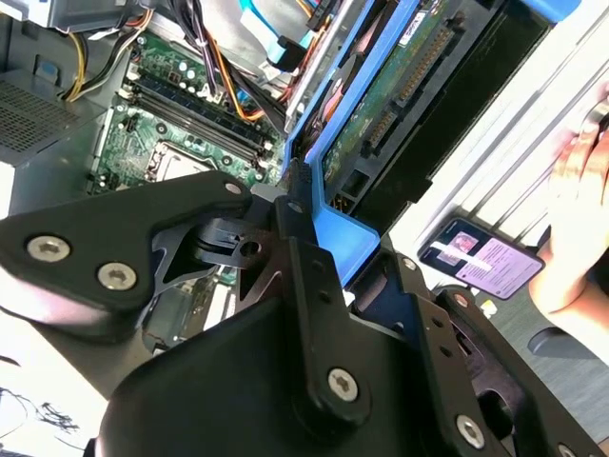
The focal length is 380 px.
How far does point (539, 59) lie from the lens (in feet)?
1.229

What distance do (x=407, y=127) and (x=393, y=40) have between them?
3.4 centimetres

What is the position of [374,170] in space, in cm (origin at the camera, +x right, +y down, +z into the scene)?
(2.4, -1.9, 12.7)

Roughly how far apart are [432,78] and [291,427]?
0.101 meters

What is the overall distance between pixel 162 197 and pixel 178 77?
1.035 feet

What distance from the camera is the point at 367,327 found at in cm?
8.9

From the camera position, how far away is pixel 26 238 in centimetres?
6.4

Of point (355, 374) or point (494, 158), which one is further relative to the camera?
point (494, 158)

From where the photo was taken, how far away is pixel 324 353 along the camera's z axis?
6.7cm

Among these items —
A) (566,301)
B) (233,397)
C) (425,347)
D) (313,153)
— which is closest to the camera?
(233,397)

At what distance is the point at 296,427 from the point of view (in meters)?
0.060

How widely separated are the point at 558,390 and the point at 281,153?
2300mm

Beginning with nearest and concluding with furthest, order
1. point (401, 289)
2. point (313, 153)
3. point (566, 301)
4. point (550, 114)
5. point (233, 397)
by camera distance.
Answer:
point (233, 397)
point (401, 289)
point (313, 153)
point (550, 114)
point (566, 301)

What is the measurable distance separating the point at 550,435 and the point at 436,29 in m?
0.106

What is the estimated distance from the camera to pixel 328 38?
0.755 feet

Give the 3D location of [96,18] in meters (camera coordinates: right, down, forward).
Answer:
(-0.144, -0.144, 0.259)

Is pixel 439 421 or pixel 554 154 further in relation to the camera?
pixel 554 154

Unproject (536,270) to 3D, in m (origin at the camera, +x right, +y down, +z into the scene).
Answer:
(0.314, 0.060, 0.503)

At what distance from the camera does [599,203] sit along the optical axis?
39.8 cm

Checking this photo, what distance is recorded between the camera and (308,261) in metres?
0.090

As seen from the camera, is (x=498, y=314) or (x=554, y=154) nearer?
(x=554, y=154)

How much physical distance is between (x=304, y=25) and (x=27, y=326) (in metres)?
0.366

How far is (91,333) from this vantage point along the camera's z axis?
6.3 cm
